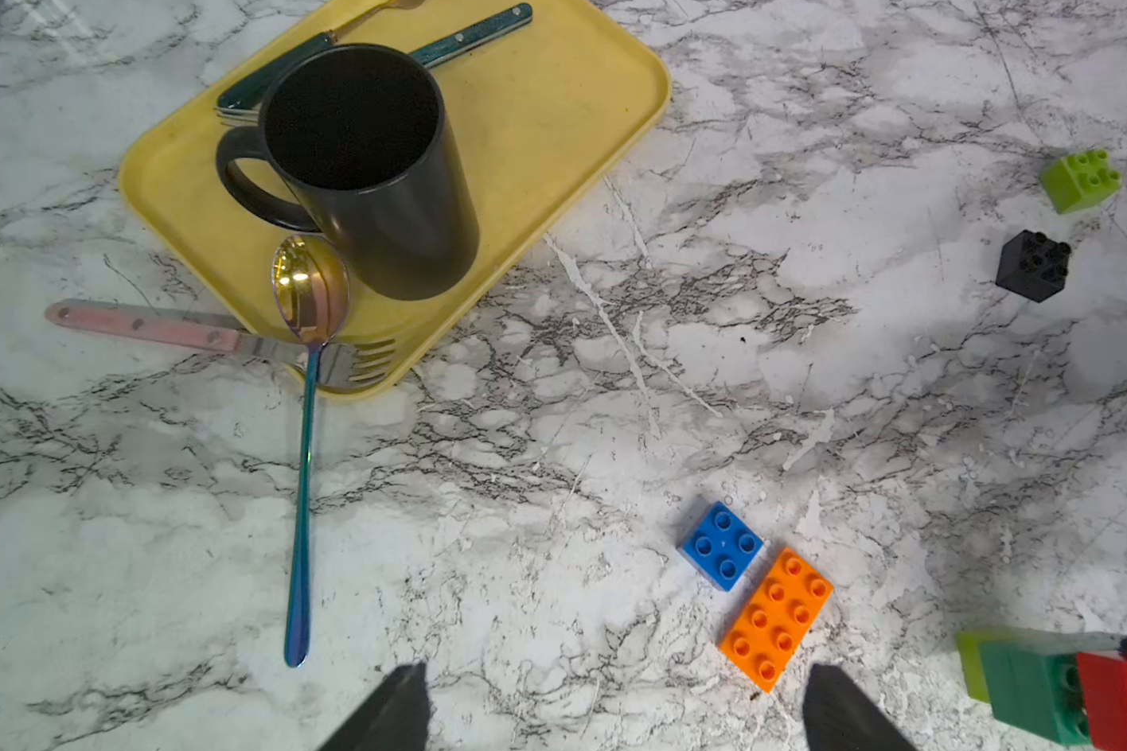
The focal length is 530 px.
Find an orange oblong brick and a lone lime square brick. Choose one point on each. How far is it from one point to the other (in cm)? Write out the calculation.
Orange oblong brick: at (777, 619), depth ≈ 27.5 cm
Lone lime square brick: at (1082, 180), depth ≈ 35.3 cm
Difference in the image plane ≈ 33.0 cm
Depth difference = 35.3 − 27.5 = 7.8 cm
Straight-line distance = √(difference in the image plane² + depth difference²) = √(33.0² + 7.8²) = 33.9 cm
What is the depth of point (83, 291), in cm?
30.4
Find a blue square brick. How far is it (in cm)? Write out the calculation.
Pixel: (722, 546)
Opposite edges: (700, 570), (743, 523)
Span in the image = √((743 − 700)² + (570 − 523)²) = 64 px
Actual span ≈ 3.2 cm
Depth = focal length × actual span / span in the image = 530 × 3.2 / 64 = 26.5 cm
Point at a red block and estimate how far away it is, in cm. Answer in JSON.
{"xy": [1117, 695], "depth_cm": 19.1}
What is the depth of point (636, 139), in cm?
34.7
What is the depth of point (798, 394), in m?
0.32
